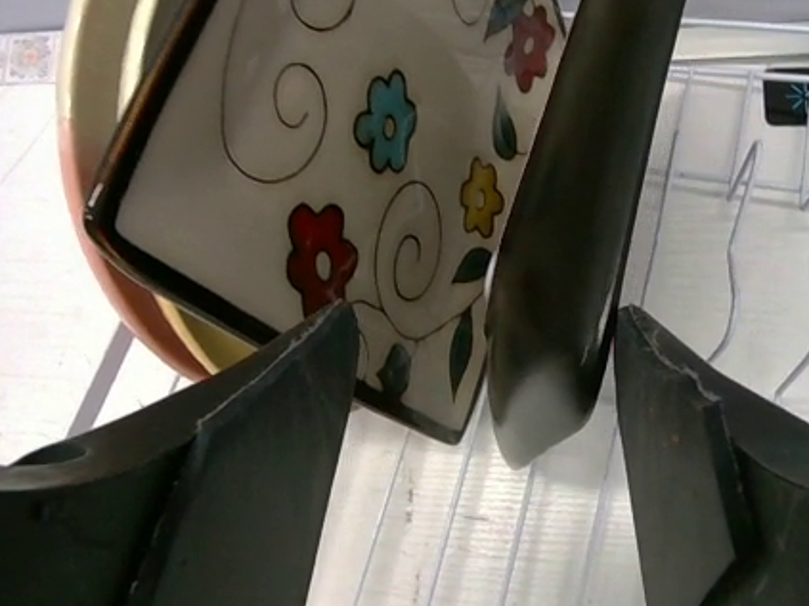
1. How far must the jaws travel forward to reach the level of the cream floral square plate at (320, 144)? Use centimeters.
Close to 8.5 centimeters.
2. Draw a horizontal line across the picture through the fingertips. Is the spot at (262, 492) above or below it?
In the picture, the spot at (262, 492) is below the fingertips.
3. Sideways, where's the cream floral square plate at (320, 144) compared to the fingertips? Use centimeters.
That's 5.4 centimeters left.
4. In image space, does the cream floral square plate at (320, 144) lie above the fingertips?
Yes.
